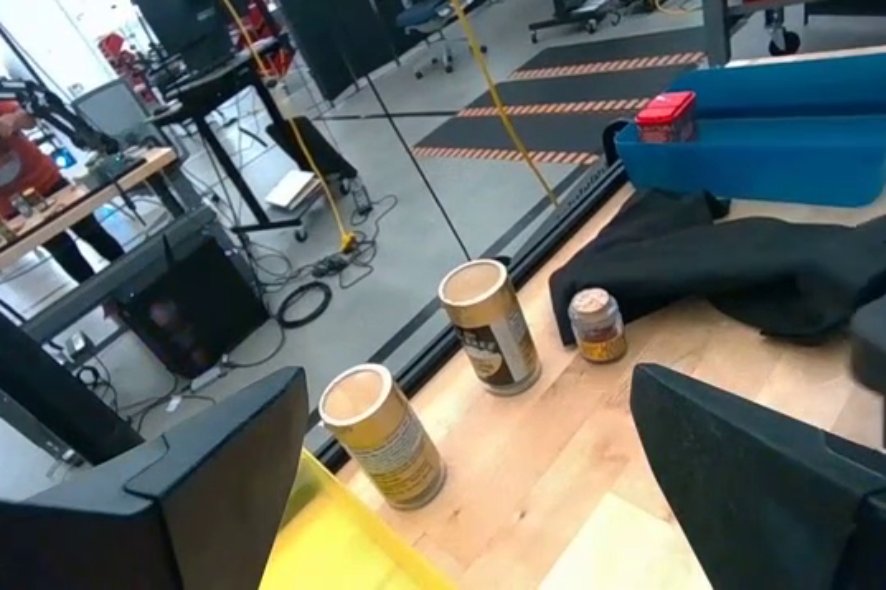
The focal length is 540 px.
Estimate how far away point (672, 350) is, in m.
0.447
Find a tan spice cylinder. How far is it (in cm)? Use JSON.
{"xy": [368, 416], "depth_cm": 36.8}
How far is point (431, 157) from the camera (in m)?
3.381
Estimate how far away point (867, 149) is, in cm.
45.1
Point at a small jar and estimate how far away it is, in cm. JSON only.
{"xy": [596, 318], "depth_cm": 43.8}
